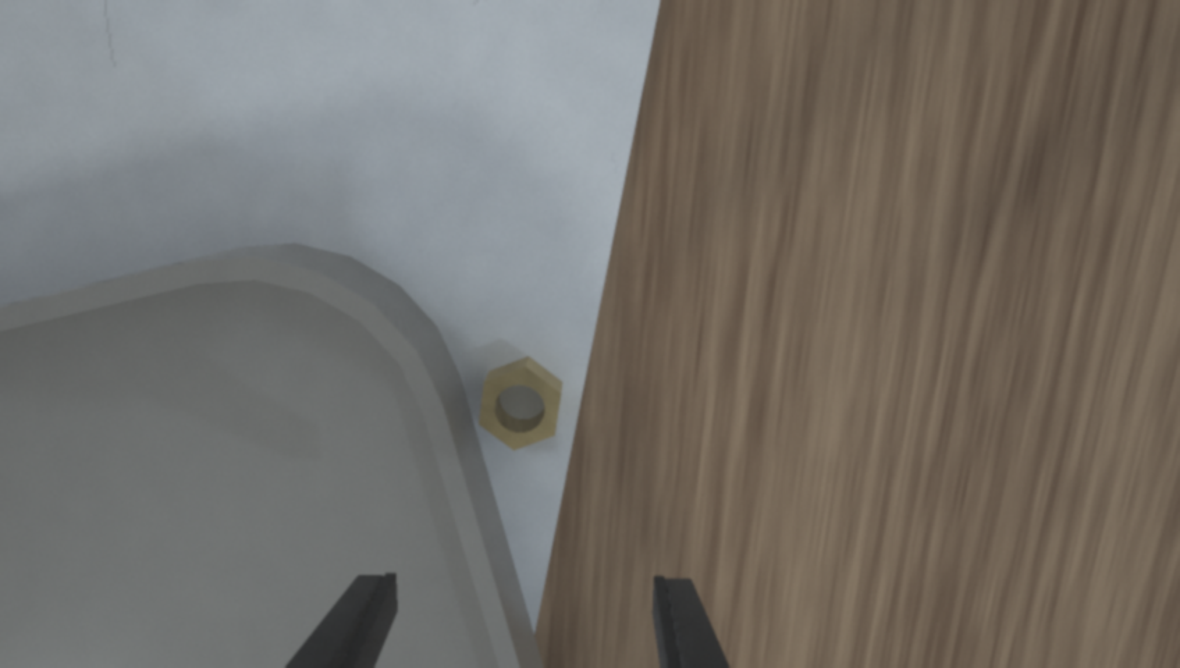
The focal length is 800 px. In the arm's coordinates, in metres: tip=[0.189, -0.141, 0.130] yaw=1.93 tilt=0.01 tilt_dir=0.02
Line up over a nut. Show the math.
Nut: at (511, 425)
Where the gripper would land: (538, 502)
Gap right in the picture ≈ -0.005 m
Gap up in the picture ≈ 0.020 m
Picture right, in the arm's axes = (cos(yaw), sin(yaw)) = (cos(1.93), sin(1.93)) = (-0.352, 0.936)
Picture up, in the arm's axes = (-sin(yaw), cos(yaw)) = (-0.936, -0.352)
Move = gap right · picture right + gap up · picture up = -0.005 · (-0.352, 0.936) + 0.020 · (-0.936, -0.352) = (-0.017, -0.012) m
Target = tip + move = (0.189, -0.141) + (-0.017, -0.012) = (0.172, -0.153) m
Length of the move = √((-0.017)² + (-0.012)²) = 0.021 m
Lined up to begin with (within 0.02 m)? 0.021 ≥ 0.02, so no
